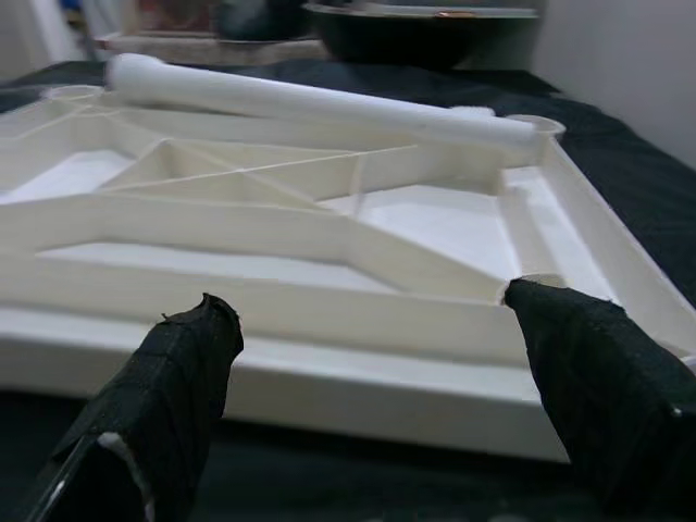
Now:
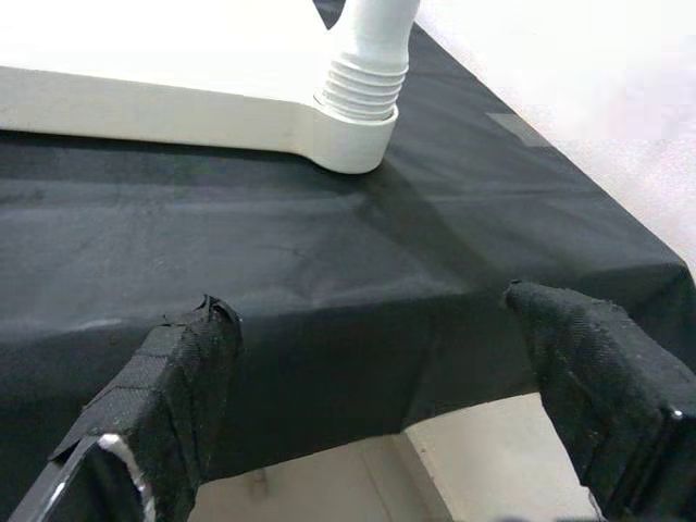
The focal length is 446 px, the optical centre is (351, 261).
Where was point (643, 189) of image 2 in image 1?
out of view
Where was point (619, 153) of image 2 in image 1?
out of view
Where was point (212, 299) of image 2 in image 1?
on the gripper
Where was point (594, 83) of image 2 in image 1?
out of view
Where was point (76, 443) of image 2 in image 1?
on the gripper
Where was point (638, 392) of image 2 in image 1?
on the gripper
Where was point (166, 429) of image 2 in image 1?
on the gripper
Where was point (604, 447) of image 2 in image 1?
on the gripper
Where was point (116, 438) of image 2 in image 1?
on the gripper
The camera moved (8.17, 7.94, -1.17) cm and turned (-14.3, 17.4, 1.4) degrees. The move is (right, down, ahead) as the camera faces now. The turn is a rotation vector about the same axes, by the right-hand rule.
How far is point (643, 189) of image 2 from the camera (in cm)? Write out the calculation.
In image 1: out of view, so can't triangulate
Estimated depth ≈ 42.5 cm
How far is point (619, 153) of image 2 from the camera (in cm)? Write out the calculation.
In image 1: out of view, so can't triangulate
Estimated depth ≈ 44.3 cm
